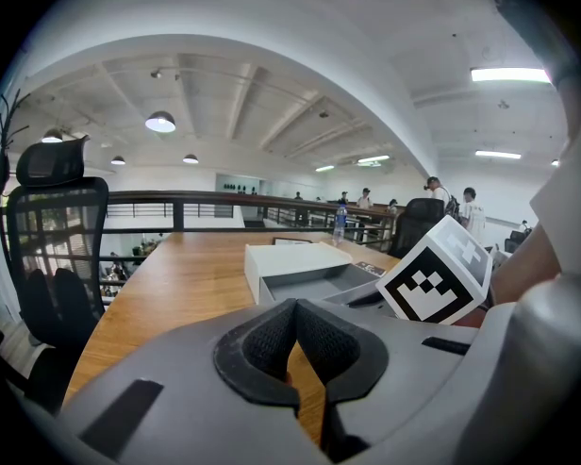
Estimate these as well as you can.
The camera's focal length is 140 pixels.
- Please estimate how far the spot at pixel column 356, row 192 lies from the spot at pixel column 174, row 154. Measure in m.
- 7.62 m
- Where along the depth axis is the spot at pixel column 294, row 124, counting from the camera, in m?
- 3.85 m
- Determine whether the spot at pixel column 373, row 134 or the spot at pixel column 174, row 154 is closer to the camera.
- The spot at pixel column 373, row 134
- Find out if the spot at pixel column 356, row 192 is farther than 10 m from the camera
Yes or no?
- No
